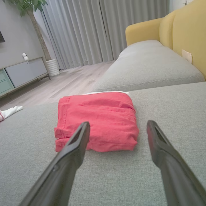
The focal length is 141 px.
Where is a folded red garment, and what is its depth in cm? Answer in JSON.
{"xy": [96, 122], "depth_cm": 24.1}
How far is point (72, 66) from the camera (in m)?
4.094
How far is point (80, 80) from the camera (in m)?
2.523
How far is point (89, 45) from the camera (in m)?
3.710
